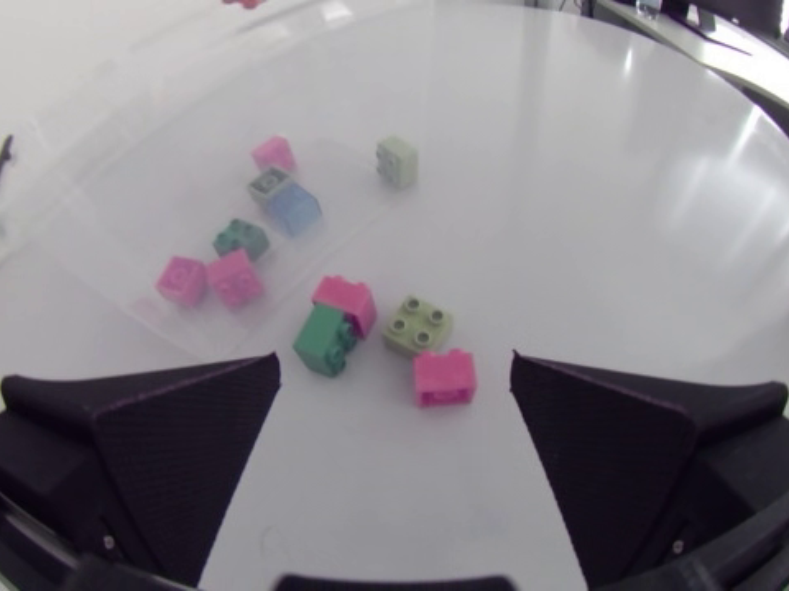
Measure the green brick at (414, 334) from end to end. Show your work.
Actual size ≈ 3.4 cm
Opposite edges: (404, 356), (430, 304)
Size in pixels = √((430 − 404)² + (356 − 304)²) = 58 px
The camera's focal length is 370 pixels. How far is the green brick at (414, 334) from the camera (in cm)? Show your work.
Depth = focal length × actual size / size in pixels = 370 × 3.4 / 58 = 21.7 cm
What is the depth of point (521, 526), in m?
0.155
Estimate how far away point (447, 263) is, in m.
0.262
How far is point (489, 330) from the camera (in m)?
0.228
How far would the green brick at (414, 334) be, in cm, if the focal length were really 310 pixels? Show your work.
Depth = focal length × actual size / size in pixels = 310 × 3.4 / 58 = 18.2 cm
